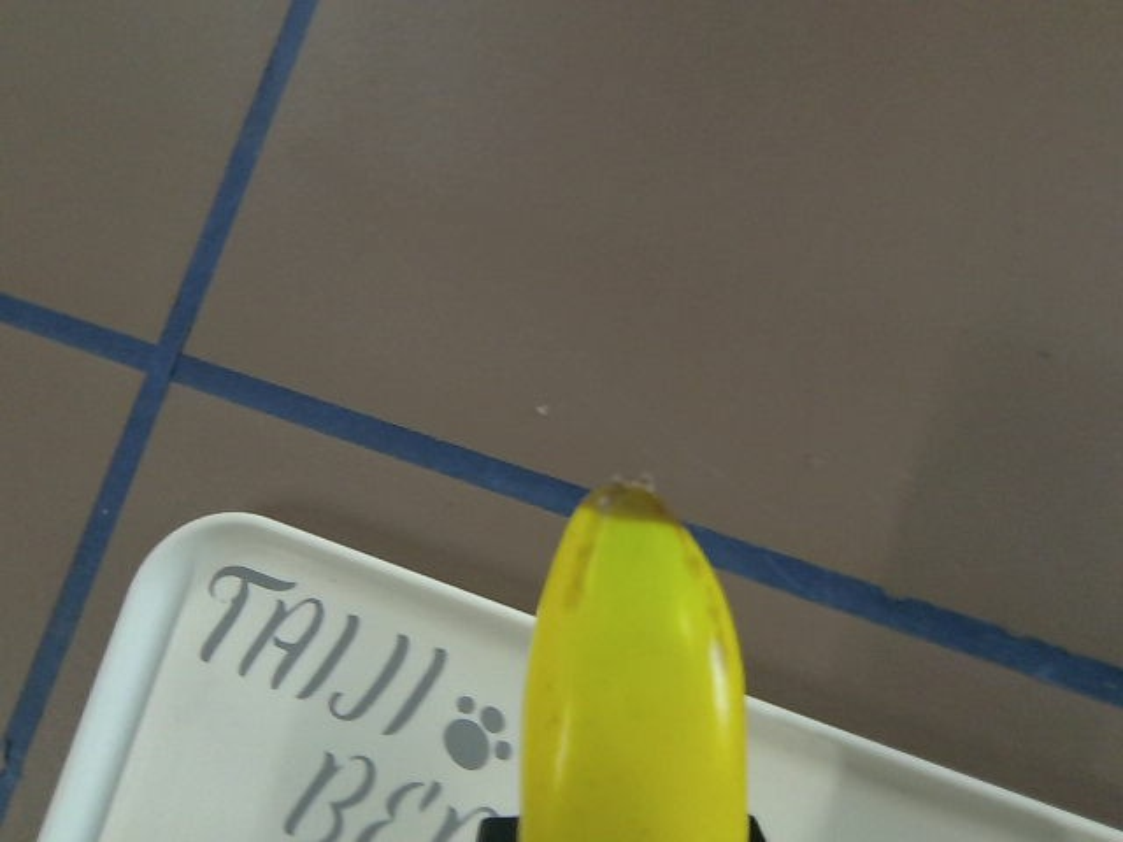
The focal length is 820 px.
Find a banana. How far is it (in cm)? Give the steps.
Pixel: (634, 714)
Edge pixels: (530, 662), (741, 662)
Apparent span = 741 - 530 = 211 px
Physical span: about 3.6 cm
Depth = focal length * physical span / apparent span = 820 * 3.6 / 211 = 14.0 cm
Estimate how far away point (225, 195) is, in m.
0.28
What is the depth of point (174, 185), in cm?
28.4
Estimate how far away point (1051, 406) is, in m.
0.23
